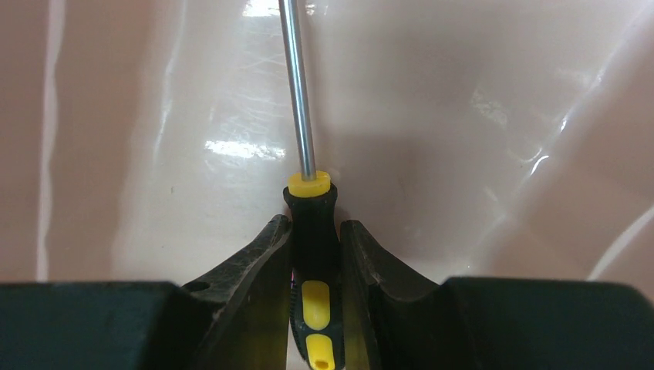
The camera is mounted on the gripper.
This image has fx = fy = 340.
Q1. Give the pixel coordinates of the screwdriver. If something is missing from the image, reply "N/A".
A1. (311, 254)

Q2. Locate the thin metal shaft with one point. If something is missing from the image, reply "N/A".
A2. (298, 93)

